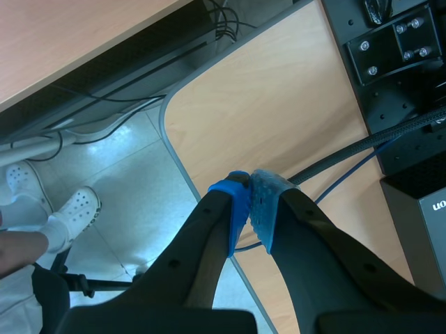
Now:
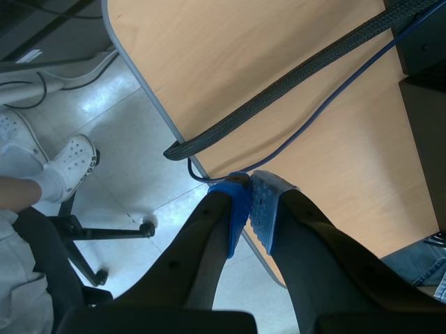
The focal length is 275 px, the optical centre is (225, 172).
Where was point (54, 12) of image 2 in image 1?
[95, 97]
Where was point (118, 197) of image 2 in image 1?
[114, 247]
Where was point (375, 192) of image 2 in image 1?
hidden
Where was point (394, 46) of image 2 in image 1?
[374, 156]
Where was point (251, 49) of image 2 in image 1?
[270, 151]
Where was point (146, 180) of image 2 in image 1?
[144, 232]
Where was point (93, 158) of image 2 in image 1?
[97, 209]
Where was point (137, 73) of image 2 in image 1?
[179, 163]
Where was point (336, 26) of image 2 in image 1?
[333, 139]
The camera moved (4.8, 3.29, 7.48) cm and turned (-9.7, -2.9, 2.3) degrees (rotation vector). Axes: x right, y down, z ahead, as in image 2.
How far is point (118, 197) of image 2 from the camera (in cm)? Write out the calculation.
Same point in image 1: (114, 247)
Lens distortion: small
With the camera's turn undone = (114, 247) rotated by (9.7, 2.9, -2.3) degrees = (135, 202)
Disparity in x = 135 - 118 = 17 px
Pixels from centre = 135 - 225 = -90 px
Depth = (focal length · move right - pixels from centre · move ahead) / disparity = (275 · 4.8 - (-90) · 7.48) / 17 = (1320 - (-673.2)) / 17 = 1993.2 / 17 = 117.2 cm
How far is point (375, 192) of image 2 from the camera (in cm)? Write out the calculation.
Same point in image 1: hidden, so can't triangulate
Depth ≈ 33.5 cm
